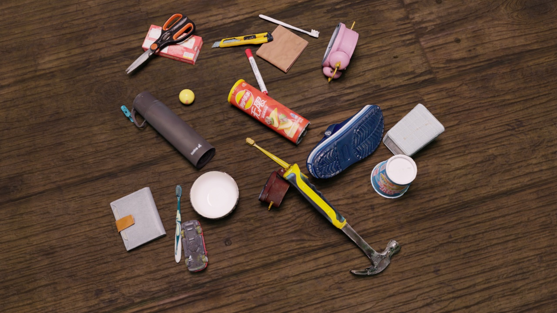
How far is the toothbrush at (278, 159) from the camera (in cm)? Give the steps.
Edges: (246, 138), (307, 178)
True size across the line of sight ≈ 18.7 cm
Size in pixels = √((307 - 246)² + (178 - 138)²) = 73 px
Focal length ≈ 400 px
Distance = focal length · true size / size in pixels = 400 · 18.7 / 73 = 102.5 cm
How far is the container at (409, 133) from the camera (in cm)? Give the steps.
Edges: (392, 152), (433, 115)
True size across the line of sight ≈ 13.7 cm
Size in pixels = √((433 - 392)² + (152 - 115)²) = 55 px
Distance = focal length · true size / size in pixels = 400 · 13.7 / 55 = 99.6 cm
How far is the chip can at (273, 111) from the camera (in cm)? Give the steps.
Edges: (231, 88), (305, 134)
True size across the line of sight ≈ 22.4 cm
Size in pixels = √((305 - 231)² + (134 - 88)²) = 87 px
Distance = focal length · true size / size in pixels = 400 · 22.4 / 87 = 103.0 cm
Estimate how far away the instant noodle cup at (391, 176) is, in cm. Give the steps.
Edges: (370, 175), (416, 175)
True size across the line of sight ≈ 10.9 cm
Size in pixels = 416 - 370 = 46 px
Distance = focal length · true size / size in pixels = 400 · 10.9 / 46 = 94.8 cm
